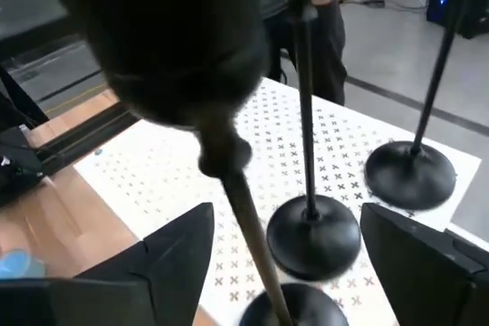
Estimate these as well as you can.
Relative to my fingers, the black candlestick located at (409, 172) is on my right.
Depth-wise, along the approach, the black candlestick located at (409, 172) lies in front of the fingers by 10.9 cm.
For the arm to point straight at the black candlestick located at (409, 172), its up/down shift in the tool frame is 2.8 cm down.
